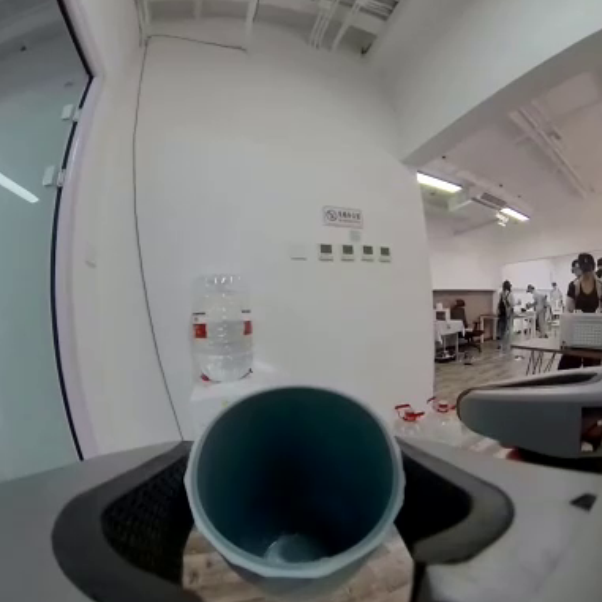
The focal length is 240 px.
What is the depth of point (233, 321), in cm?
92.5
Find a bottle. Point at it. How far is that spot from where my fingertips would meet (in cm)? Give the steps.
Where the fingertips would meet: at (307, 429), depth ~ 11.0 cm
Bottle: at (221, 319), depth ~ 91.0 cm
Ahead = object depth - fingertip depth = 91.0 - 11.0 = 80.0 cm
Right of the fingertips ~ -27.9 cm
Down from the fingertips ~ -5.5 cm
Distance = sqrt(ahead**2 + right**2 + down**2) = sqrt(80.0**2 + (-27.9)**2 + (-5.5)**2) = 84.9 cm
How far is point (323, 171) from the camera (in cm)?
128.1
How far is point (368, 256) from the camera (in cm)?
137.7
